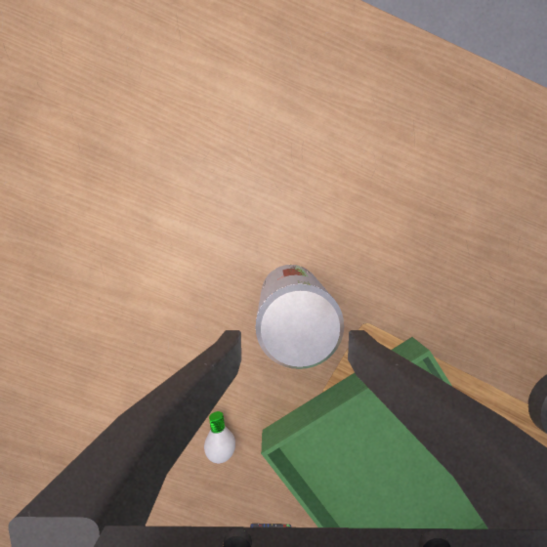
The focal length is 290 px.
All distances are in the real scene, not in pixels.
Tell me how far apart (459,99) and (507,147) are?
2.87 inches

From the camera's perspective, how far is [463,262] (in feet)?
1.078

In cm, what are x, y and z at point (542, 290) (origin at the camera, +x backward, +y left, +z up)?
(-33.4, -30.9, -2.0)

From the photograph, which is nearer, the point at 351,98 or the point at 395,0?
the point at 351,98

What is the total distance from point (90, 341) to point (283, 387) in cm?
23.5

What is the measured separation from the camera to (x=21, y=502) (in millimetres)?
376

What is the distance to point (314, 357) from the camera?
0.709ft

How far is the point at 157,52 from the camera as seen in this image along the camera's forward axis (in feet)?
0.964

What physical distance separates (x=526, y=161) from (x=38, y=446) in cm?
65.9

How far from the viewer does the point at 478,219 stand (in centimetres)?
32.1

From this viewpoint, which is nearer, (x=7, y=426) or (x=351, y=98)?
(x=351, y=98)

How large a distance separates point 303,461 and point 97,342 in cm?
28.9

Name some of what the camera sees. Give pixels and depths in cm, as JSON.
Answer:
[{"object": "bulb", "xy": [219, 440], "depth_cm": 33.0}, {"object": "can", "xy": [297, 318], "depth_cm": 21.2}, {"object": "tray", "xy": [364, 461], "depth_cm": 36.4}]

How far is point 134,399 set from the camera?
1.160 feet

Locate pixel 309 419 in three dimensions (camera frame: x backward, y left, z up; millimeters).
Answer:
(-323, -40, -162)

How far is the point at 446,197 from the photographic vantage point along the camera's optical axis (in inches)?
12.49

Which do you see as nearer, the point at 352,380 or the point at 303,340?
the point at 303,340

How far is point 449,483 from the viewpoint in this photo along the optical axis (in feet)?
1.211
